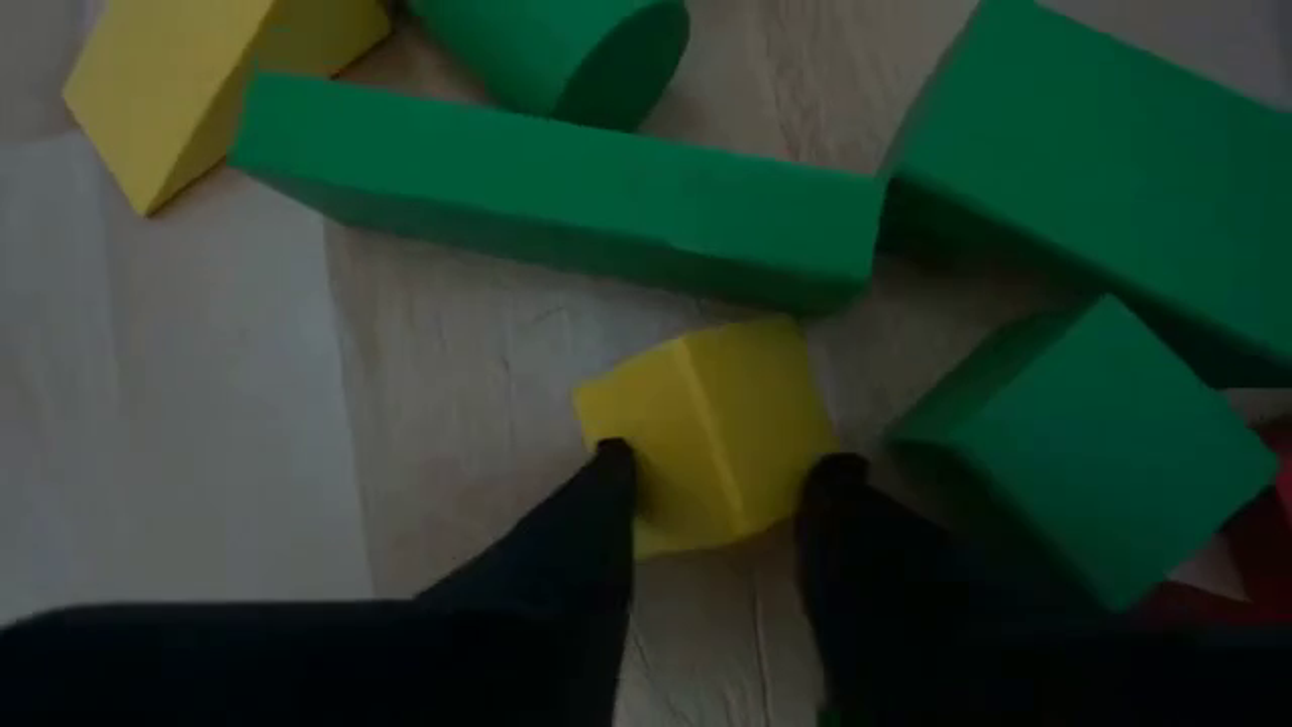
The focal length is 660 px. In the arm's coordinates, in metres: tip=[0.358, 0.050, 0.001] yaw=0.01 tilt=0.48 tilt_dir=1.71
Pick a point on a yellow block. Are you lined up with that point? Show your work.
Yellow block: pixel (711, 402)
Where the gripper would land: (715, 478)
Offset right in the image ≈ -0.001 m
Offset up in the image ≈ 0.012 m
Image right, in the arm's axes = (cos(yaw), sin(yaw)) = (cos(0.01), sin(0.01)) = (1.000, 0.010)
Image up, in the arm's axes = (-sin(yaw), cos(yaw)) = (-0.010, 1.000)
Move = offset right × image right + offset up × image up = -0.001 × (1.000, 0.010) + 0.012 × (-0.010, 1.000) = (-0.001, 0.012) m
Goal = tip + move = (0.358, 0.050) + (-0.001, 0.012) = (0.357, 0.062) m
Distance to move = √((-0.001)² + 0.012²) = 0.012 m
Lined up (within 0.02 m)? 0.012 < 0.02, so yes
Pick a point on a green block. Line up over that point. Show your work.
Green block: pixel (540, 190)
Where the gripper would land: (715, 478)
Offset right in the image ≈ -0.023 m
Offset up in the image ≈ 0.038 m
Image right, in the arm's axes = (cos(yaw), sin(yaw)) = (cos(0.01), sin(0.01)) = (1.000, 0.010)
Image up, in the arm's axes = (-sin(yaw), cos(yaw)) = (-0.010, 1.000)
Move = offset right × image right + offset up × image up = -0.023 × (1.000, 0.010) + 0.038 × (-0.010, 1.000) = (-0.023, 0.038) m
Goal = tip + move = (0.358, 0.050) + (-0.023, 0.038) = (0.335, 0.088) m
Distance to move = √((-0.023)² + 0.038²) = 0.044 m
Lined up before the move (within 0.02 m)? 0.044 ≥ 0.02, so no
